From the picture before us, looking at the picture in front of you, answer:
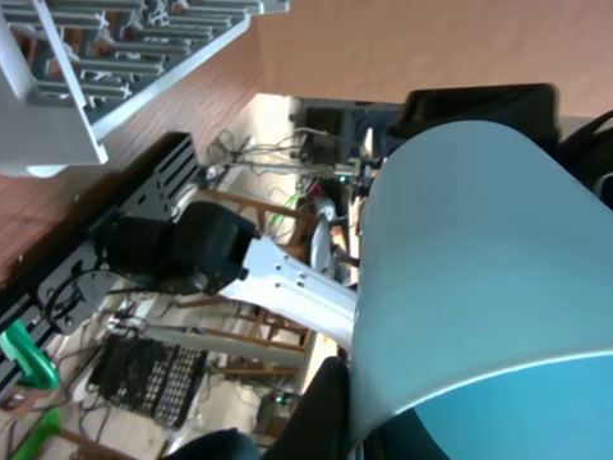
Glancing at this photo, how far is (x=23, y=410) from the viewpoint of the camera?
1.454 metres

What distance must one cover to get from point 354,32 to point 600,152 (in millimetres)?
666

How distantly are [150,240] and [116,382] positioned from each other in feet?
5.229

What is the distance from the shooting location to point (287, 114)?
11.748 ft

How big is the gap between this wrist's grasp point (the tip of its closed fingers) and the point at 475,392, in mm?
45

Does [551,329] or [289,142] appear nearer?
[551,329]

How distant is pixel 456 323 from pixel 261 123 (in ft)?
10.720

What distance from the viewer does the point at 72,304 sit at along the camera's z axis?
1.346ft

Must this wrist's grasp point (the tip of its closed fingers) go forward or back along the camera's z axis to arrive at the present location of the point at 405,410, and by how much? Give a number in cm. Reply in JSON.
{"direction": "back", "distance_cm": 3.0}

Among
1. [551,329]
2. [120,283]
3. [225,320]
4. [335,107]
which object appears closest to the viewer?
[551,329]

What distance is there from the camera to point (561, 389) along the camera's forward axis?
0.107 meters

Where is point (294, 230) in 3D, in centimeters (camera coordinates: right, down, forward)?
(-5.6, 0.3, 218.8)

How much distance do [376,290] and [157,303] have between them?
6.912ft

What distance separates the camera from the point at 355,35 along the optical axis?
79.0 cm

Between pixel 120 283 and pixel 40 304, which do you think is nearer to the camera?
pixel 40 304

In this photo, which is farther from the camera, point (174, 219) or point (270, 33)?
point (270, 33)

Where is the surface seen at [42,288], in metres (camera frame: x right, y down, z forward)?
(-0.227, 0.050, 0.381)

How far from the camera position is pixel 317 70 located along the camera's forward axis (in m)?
0.847

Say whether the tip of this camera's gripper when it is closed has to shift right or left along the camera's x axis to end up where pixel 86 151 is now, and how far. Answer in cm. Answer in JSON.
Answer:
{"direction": "left", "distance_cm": 16.8}

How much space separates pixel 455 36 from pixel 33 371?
0.795m

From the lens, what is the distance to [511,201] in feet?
0.284

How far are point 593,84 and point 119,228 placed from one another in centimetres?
83.7

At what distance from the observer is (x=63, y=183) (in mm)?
419

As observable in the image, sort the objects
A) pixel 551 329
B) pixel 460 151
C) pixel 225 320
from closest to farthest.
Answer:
pixel 551 329, pixel 460 151, pixel 225 320

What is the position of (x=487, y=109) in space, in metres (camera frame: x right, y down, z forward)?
(0.072, -0.048, 0.159)

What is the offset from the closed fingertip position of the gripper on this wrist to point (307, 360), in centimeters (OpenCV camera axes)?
(-0.2, 49.4, 158.4)

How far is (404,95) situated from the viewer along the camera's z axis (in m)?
0.827
